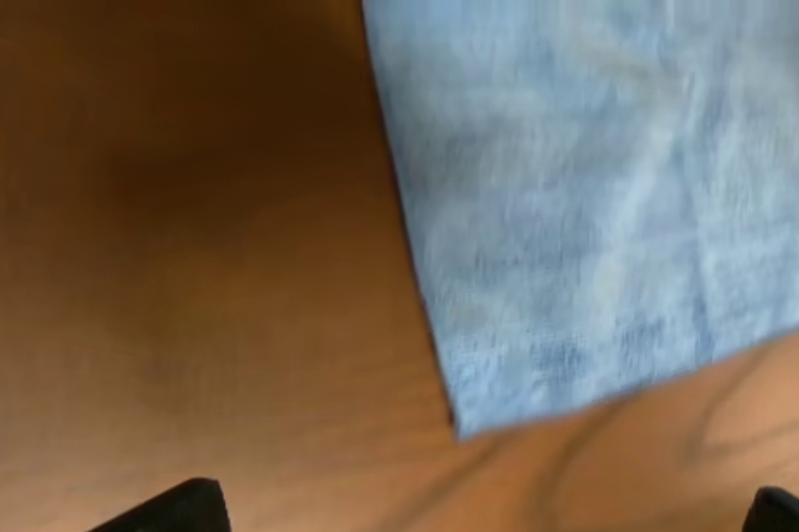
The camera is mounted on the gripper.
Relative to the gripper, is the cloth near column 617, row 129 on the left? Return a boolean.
false
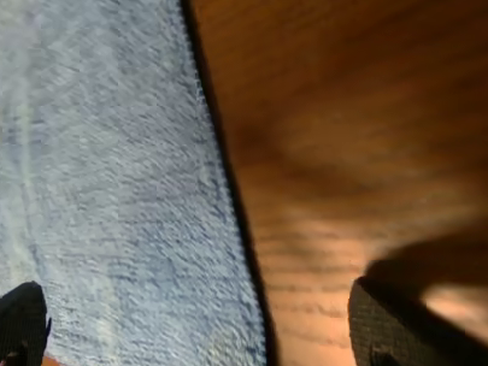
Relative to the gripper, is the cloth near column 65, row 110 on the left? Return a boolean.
true
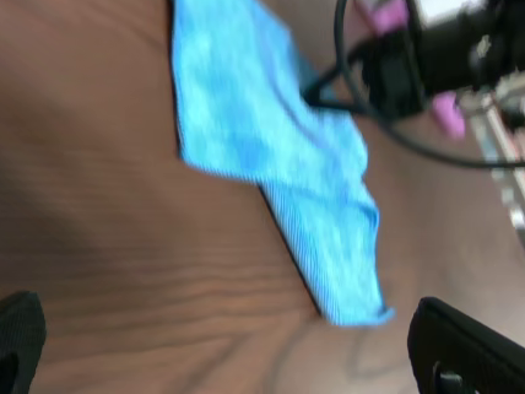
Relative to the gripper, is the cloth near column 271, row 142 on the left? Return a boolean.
false
